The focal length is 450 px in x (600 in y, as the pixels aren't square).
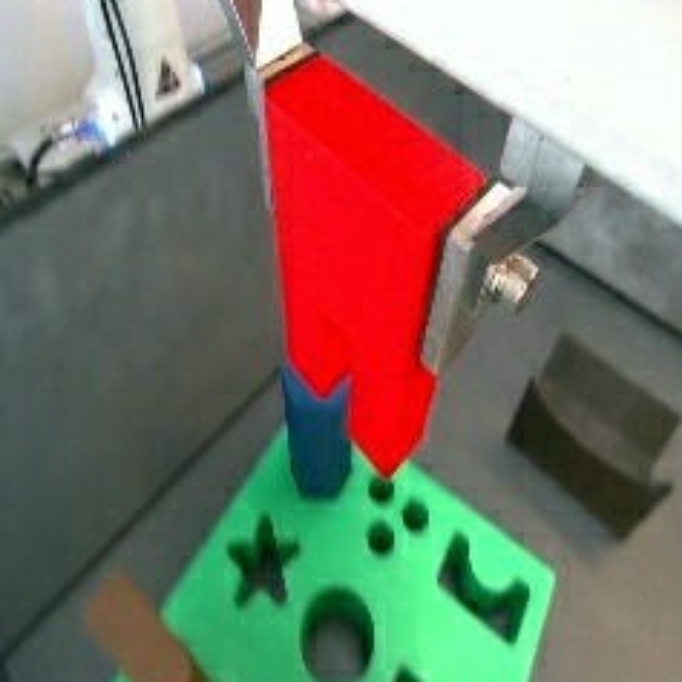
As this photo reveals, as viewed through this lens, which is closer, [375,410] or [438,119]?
[375,410]

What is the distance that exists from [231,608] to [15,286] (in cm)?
25.5

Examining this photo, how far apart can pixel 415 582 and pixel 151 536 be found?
0.233m

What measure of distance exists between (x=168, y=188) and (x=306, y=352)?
0.971 ft

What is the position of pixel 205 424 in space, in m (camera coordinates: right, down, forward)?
(-0.132, 0.061, 0.435)

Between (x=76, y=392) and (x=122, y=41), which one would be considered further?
(x=122, y=41)

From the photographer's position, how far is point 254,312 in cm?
46.5

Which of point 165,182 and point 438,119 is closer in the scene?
point 165,182

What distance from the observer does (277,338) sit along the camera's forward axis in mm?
480

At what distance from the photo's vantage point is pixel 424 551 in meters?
0.343

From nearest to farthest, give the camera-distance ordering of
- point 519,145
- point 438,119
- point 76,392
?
point 519,145 → point 76,392 → point 438,119

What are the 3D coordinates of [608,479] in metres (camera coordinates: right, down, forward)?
(0.227, 0.088, 0.382)

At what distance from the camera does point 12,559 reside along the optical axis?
344 millimetres

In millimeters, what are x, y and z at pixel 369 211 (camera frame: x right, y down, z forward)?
(7, -25, 117)

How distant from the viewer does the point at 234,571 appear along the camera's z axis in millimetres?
332

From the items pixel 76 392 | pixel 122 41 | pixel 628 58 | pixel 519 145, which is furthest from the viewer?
pixel 122 41

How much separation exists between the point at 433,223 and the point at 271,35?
0.231 ft

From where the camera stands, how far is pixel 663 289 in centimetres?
52.4

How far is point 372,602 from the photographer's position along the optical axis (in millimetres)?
324

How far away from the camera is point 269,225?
1.561 ft

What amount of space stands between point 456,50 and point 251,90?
0.260 feet

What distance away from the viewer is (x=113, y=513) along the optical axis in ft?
1.272

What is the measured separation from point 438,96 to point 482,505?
417 mm
